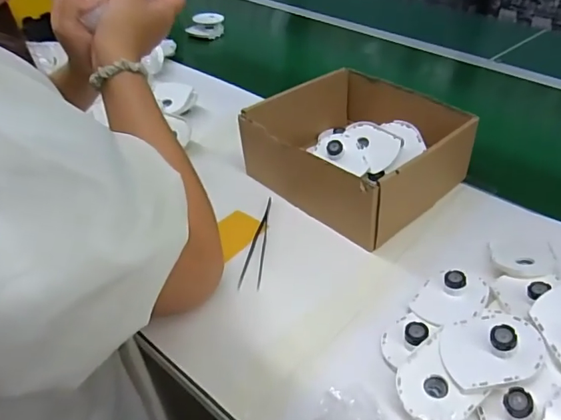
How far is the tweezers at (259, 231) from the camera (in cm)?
49.9
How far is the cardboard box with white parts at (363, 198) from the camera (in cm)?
57.6
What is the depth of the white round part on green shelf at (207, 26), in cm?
101.3
